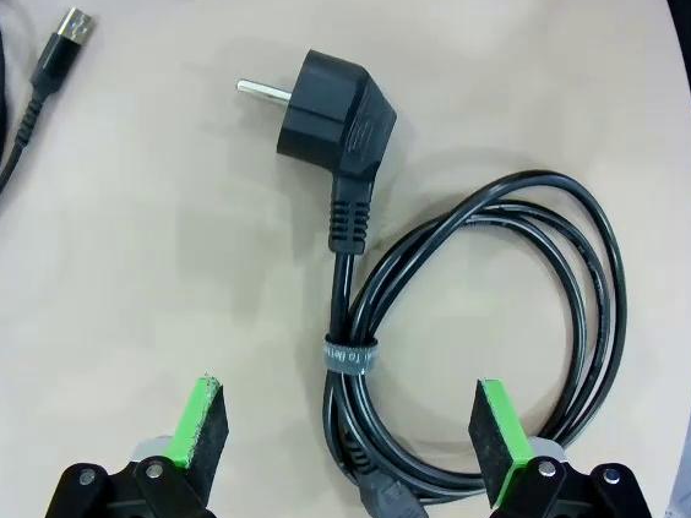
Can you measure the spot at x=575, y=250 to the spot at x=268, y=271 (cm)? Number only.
14.0
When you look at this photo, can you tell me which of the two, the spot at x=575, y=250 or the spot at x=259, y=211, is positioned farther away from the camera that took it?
spot at x=575, y=250
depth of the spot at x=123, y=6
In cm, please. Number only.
14.1
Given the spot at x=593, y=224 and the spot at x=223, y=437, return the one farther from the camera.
spot at x=593, y=224
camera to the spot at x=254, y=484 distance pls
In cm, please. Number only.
18.8
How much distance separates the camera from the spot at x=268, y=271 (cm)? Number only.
17.0
